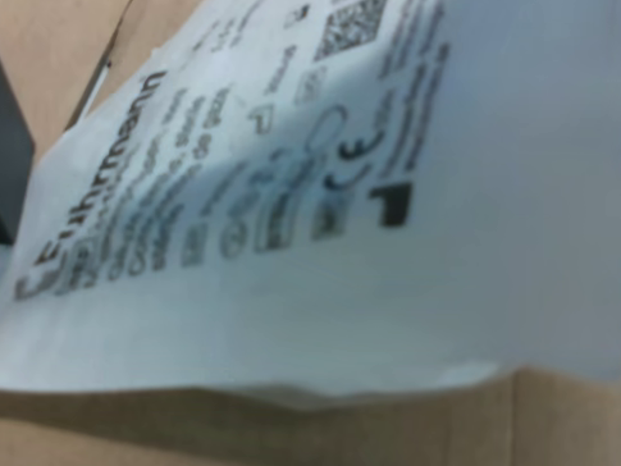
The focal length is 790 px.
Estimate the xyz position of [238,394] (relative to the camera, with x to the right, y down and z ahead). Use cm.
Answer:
(-1.0, 2.2, 10.6)

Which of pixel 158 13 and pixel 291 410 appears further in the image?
pixel 158 13

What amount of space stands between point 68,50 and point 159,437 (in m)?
0.08

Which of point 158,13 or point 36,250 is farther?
point 158,13

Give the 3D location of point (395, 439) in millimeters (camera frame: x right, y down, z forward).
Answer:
(11, 27, 103)

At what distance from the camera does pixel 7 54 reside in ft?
0.47

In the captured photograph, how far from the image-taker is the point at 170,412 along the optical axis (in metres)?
0.10

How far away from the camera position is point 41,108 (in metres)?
0.14

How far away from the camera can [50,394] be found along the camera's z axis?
4.09 inches

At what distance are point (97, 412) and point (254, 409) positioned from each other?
2.0cm

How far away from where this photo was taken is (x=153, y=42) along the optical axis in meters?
0.15

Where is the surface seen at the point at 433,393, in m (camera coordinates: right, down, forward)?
(0.016, 0.022, 0.107)

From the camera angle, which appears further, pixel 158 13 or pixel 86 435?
pixel 158 13

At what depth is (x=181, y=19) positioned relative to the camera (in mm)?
152

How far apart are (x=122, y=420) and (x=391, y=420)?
3.5 cm

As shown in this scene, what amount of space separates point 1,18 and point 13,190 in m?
0.05

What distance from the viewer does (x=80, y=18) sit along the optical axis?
0.495 ft

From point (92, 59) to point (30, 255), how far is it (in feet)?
0.17

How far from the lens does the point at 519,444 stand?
0.10 metres

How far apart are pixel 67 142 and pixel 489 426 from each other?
75 mm

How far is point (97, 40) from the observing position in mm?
148
